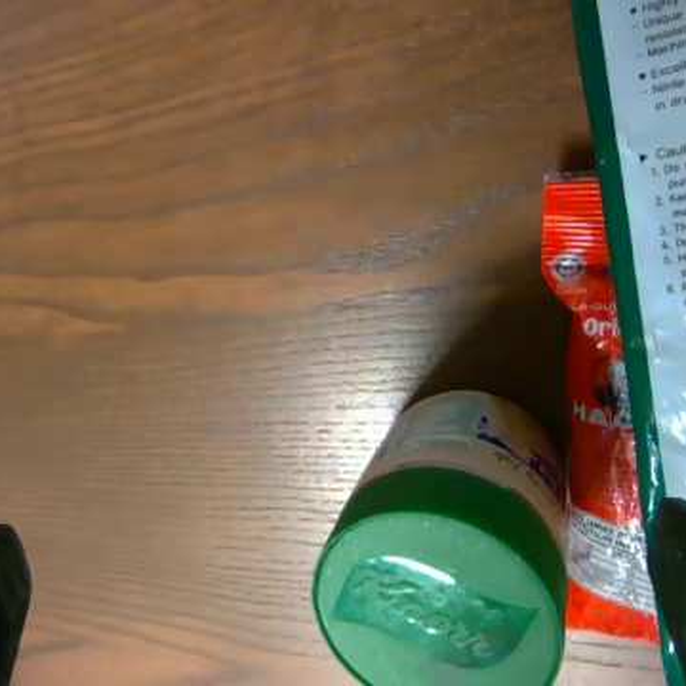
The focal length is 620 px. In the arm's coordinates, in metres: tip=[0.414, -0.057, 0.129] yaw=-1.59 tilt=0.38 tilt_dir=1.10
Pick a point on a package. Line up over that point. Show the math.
Package: pixel (608, 578)
Going straight down, the gripper lands at: (456, 342)
Gap right in the picture ~ 0.056 m
Gap up in the picture ~ -0.067 m
Picture right, in the arm's axes = (cos(yaw), sin(yaw)) = (cos(-1.59), sin(-1.59)) = (-0.019, -1.000)
Picture up, in the arm's axes = (-sin(yaw), cos(yaw)) = (1.000, -0.019)
Move = gap right * picture right + gap up * picture up = 0.056 * (-0.019, -1.000) + (-0.067) * (1.000, -0.019) = (-0.068, -0.055) m
Target = tip + move = (0.414, -0.057) + (-0.068, -0.055) = (0.346, -0.112) m
Length of the move = sqrt((-0.068)**2 + (-0.055)**2) = 0.087 m
Lined up before the move (within 0.02 m)? 0.087 >= 0.02, so no
